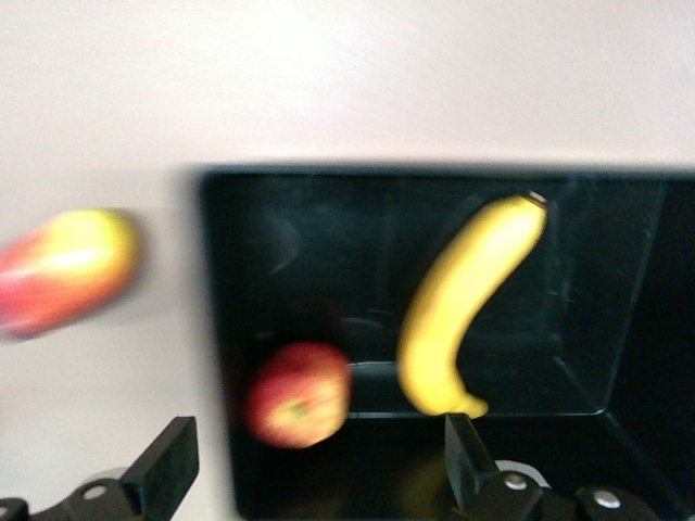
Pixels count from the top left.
- How should I move, left or right, to get my gripper in line with the apple?
(A) left (B) right
- A
- Please give the three-axis offset from the jaws to the box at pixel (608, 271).
(A) right 21.3 cm, up 4.2 cm, forward 16.9 cm (B) left 21.3 cm, up 4.2 cm, forward 16.9 cm (C) left 21.3 cm, down 4.2 cm, forward 16.9 cm (D) right 21.3 cm, down 4.2 cm, forward 16.9 cm
- A
- Estimate how far from the lens the apple is.
(A) 29.9 cm (B) 17.1 cm
- A
